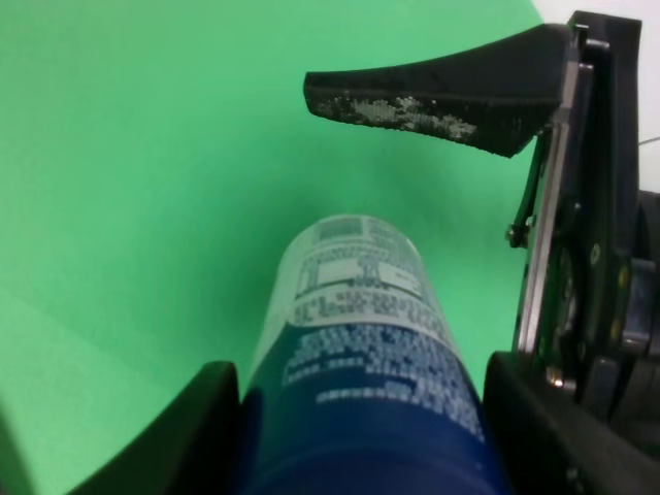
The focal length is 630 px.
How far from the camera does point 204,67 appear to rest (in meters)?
0.382

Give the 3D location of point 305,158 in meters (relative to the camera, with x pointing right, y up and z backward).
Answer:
(-0.015, 0.056, -0.411)

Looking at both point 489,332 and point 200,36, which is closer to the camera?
point 200,36

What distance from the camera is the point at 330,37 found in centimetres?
42.8

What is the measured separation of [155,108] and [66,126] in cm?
5.0

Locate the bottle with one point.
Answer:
[360, 340]

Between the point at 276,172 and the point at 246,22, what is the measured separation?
0.316ft

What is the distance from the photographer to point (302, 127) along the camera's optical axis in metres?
0.412

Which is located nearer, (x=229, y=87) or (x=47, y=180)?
(x=47, y=180)

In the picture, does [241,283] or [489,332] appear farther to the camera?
[489,332]

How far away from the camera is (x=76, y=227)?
1.106 feet

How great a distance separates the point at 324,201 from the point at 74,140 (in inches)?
6.14

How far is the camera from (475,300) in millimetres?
469

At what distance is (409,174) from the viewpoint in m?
0.450

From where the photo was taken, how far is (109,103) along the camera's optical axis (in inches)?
13.89

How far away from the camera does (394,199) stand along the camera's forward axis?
1.454 feet

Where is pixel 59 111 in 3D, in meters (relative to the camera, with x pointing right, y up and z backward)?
(-0.144, 0.071, -0.339)

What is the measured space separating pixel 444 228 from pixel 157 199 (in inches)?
8.30
